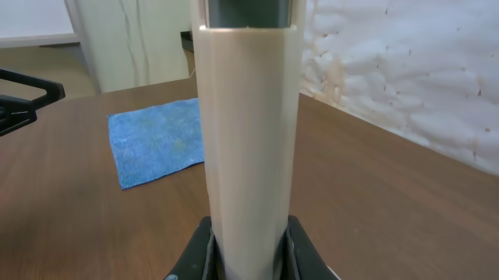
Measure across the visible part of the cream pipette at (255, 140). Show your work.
Physical span ≈ 2.4 cm
Edges: (203, 140), (294, 140)
Span in the image = 294 − 203 = 91 px
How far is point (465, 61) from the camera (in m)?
0.385
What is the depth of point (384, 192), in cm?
36.0
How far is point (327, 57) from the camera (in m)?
0.611
